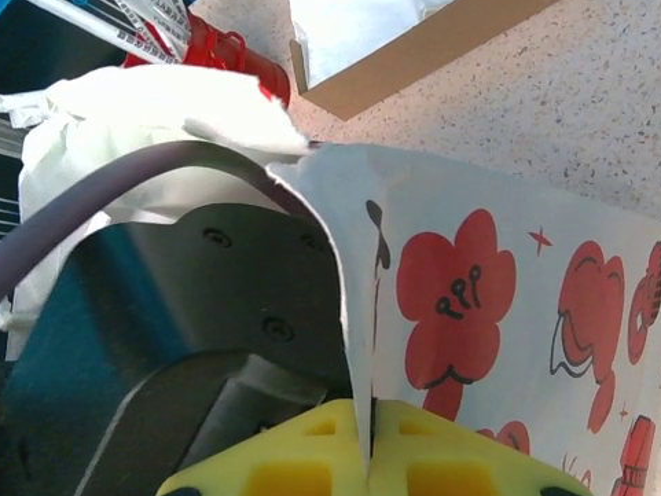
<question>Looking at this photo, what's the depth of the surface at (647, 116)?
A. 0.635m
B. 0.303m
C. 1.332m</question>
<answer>B</answer>
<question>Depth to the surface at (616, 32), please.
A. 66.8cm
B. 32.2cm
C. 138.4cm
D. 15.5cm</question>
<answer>B</answer>
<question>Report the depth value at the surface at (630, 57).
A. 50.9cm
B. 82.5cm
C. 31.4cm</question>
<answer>C</answer>
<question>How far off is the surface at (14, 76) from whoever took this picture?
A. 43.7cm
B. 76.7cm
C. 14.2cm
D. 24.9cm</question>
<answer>B</answer>
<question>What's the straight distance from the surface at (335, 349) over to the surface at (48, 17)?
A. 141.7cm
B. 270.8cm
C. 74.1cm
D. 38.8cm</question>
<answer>C</answer>
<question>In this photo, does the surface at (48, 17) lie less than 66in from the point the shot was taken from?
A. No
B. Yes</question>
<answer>B</answer>
